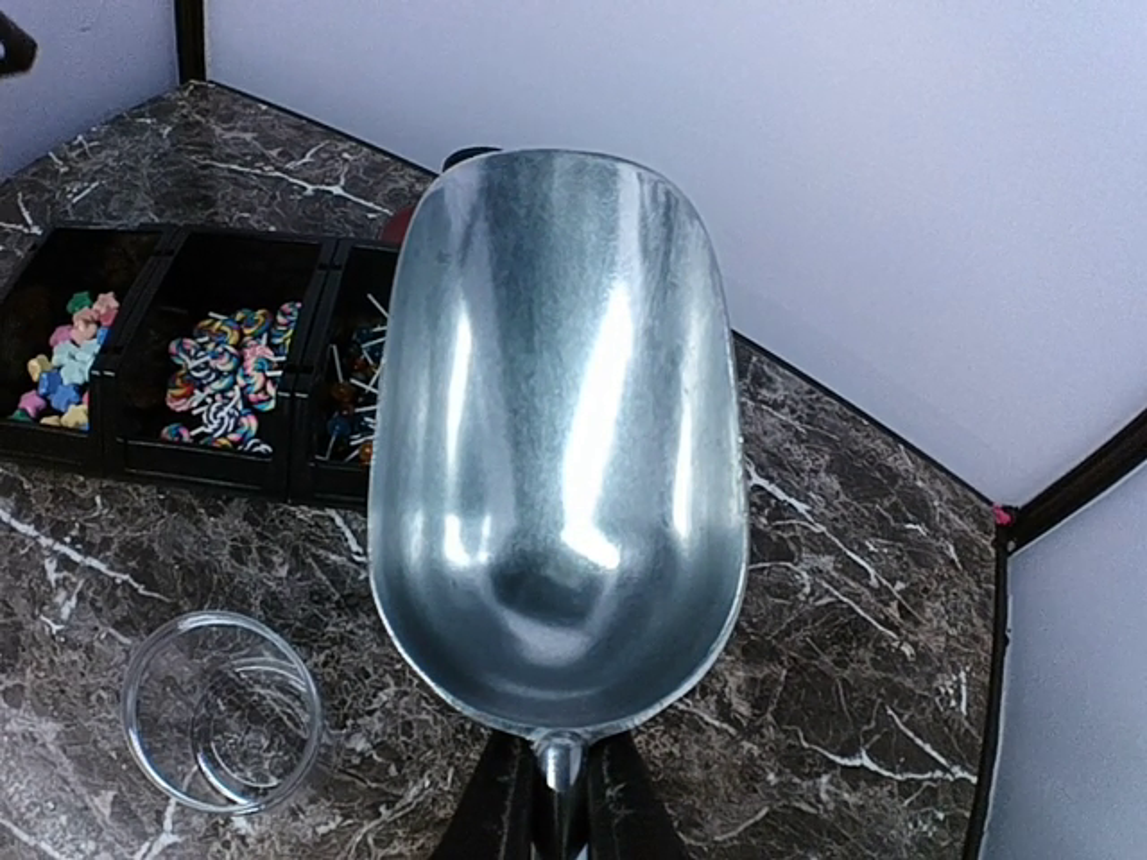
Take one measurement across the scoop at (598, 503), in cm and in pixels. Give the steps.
Real span ≈ 6.6 cm
Edge pixels: (368, 503), (748, 503)
Span in pixels = 748 - 368 = 380 px
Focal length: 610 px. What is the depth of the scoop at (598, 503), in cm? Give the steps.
Depth = focal length · real span / span in pixels = 610 · 6.6 / 380 = 10.6 cm
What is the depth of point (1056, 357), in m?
0.434
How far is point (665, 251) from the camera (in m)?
0.110
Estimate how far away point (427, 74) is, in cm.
54.3
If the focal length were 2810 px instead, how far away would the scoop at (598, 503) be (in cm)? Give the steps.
Depth = focal length · real span / span in pixels = 2810 · 6.6 / 380 = 48.8 cm
